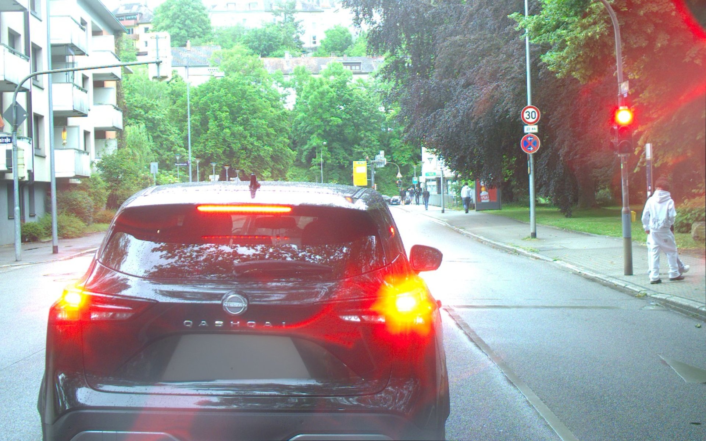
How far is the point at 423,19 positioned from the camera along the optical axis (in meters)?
62.0

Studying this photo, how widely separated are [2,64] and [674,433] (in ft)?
112

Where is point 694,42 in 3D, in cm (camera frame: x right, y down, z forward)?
(896, -450, 3284)

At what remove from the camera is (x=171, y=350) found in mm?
5146

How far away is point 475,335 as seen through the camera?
14.4 meters

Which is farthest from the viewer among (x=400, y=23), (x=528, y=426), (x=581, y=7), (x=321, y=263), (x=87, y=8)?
(x=400, y=23)

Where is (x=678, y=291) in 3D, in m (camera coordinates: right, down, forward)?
(5.11, 1.17, 19.64)

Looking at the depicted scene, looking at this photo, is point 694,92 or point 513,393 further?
point 694,92

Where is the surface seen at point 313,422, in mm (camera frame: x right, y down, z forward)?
(-153, 831, 5113)

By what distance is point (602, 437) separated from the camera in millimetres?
8205

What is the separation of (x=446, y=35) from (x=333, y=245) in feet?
174

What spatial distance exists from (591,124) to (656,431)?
45683 millimetres

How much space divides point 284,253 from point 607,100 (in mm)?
48349

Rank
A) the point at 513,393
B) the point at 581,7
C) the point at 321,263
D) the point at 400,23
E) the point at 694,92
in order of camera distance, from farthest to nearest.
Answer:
the point at 400,23, the point at 694,92, the point at 581,7, the point at 513,393, the point at 321,263

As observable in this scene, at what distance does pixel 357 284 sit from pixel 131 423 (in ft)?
3.54

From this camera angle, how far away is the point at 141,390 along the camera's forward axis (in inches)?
202

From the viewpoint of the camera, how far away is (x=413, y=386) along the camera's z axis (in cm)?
522

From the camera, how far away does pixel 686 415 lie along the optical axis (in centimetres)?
904

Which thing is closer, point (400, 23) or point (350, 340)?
point (350, 340)

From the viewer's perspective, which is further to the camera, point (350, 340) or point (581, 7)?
point (581, 7)

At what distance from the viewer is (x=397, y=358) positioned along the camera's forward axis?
16.7 ft

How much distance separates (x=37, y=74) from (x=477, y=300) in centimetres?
2737

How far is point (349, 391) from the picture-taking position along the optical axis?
16.8ft
